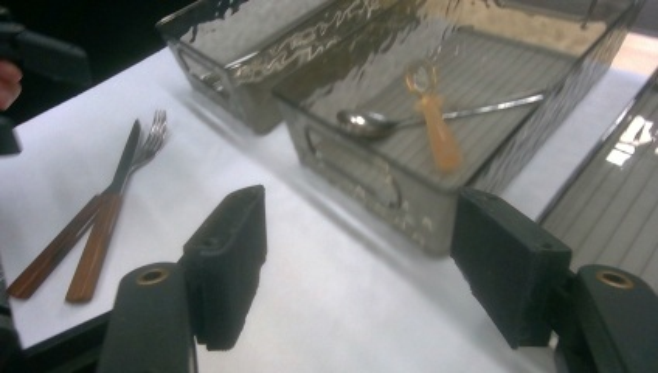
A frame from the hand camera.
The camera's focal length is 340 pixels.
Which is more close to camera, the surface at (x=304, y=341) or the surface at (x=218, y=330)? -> surface at (x=218, y=330)
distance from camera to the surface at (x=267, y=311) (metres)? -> 0.221
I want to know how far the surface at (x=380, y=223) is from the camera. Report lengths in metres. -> 0.247
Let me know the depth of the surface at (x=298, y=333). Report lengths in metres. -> 0.209
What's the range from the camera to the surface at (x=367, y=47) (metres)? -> 0.289
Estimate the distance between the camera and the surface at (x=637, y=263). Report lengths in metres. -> 0.199
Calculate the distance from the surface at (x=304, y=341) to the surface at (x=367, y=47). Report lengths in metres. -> 0.234
